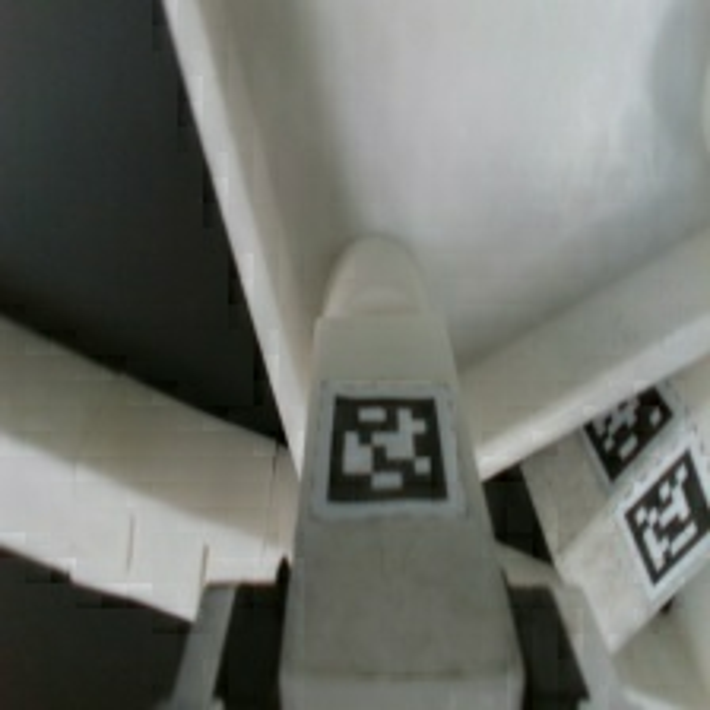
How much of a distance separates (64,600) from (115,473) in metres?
0.066

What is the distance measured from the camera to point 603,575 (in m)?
0.149

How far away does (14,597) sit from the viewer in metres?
0.181

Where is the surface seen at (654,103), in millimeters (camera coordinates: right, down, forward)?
(85, -40, 146)

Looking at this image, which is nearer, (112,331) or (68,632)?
(112,331)

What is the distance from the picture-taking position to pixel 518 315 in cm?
16.0

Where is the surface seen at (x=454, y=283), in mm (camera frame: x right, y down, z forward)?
(30, -12, 156)

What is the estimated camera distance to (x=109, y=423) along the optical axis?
14.7 cm

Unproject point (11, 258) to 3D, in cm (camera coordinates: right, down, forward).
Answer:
(-10.5, -1.6, 15.2)

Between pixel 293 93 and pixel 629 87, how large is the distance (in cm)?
9.6

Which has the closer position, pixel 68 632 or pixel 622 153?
pixel 622 153

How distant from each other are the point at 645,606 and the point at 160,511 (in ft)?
0.471

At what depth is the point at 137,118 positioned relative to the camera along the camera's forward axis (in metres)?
0.142

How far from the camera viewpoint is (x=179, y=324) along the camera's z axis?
15.8 centimetres

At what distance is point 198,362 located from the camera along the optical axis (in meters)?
0.162

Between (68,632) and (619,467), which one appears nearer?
(619,467)

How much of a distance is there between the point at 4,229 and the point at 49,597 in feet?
0.255

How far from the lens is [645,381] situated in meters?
0.146

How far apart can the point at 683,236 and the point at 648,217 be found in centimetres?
1.3

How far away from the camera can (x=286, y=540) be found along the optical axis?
14.7 cm

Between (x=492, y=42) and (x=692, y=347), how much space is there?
7.7 cm
